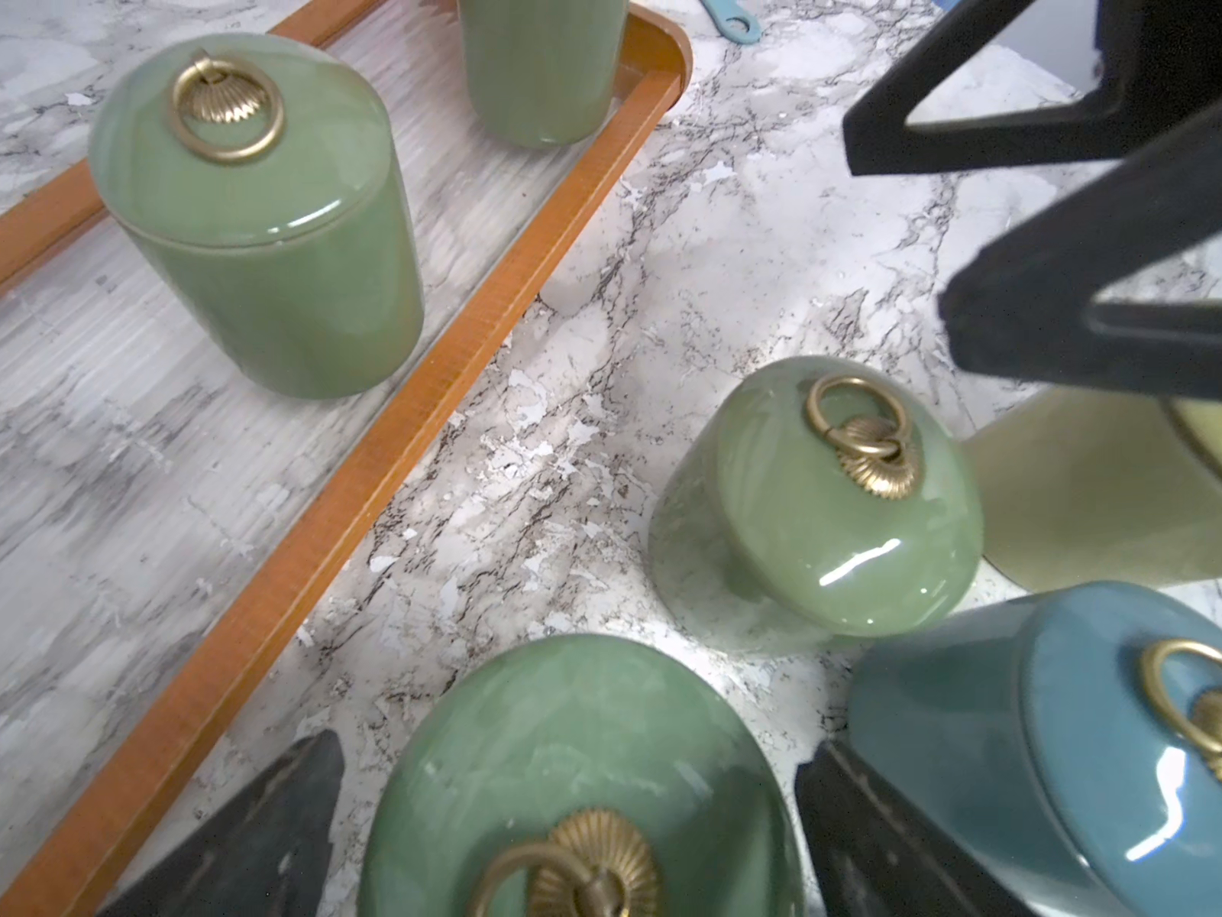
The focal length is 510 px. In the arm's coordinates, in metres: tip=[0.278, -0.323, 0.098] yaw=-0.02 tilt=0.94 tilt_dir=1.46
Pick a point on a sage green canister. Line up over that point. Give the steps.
Sage green canister: at (245, 170)
Spot straight below the gripper: (566, 757)
Offset right in the image ≈ -0.078 m
Offset up in the image ≈ 0.117 m
Image right, in the arm's axes = (cos(yaw), sin(yaw)) = (cos(-0.02), sin(-0.02)) = (1.000, -0.020)
Image up, in the arm's axes = (-sin(yaw), cos(yaw)) = (0.020, 1.000)
Move = offset right * image right + offset up * image up = -0.078 * (1.000, -0.020) + 0.117 * (0.020, 1.000) = (-0.076, 0.119) m
Target = tip + move = (0.278, -0.323) + (-0.076, 0.119) = (0.202, -0.204) m
Length of the move = sqrt((-0.076)^2 + 0.119^2) = 0.141 m
Lined up before the move (within 0.02 m)? 0.141 >= 0.02, so no
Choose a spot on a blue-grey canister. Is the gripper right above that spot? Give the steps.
Blue-grey canister: at (1074, 724)
Spot straight below the gripper: (566, 757)
Offset right in the image ≈ 0.117 m
Offset up in the image ≈ 0.005 m
Image right, in the arm's axes = (cos(yaw), sin(yaw)) = (cos(-0.02), sin(-0.02)) = (1.000, -0.020)
Image up, in the arm's axes = (-sin(yaw), cos(yaw)) = (0.020, 1.000)
Move = offset right * image right + offset up * image up = 0.117 * (1.000, -0.020) + 0.005 * (0.020, 1.000) = (0.117, 0.003) m
Target = tip + move = (0.278, -0.323) + (0.117, 0.003) = (0.395, -0.320) m
Length of the move = sqrt(0.117^2 + 0.003^2) = 0.117 m
Lined up (within 0.02 m)? 0.117 >= 0.02, so no
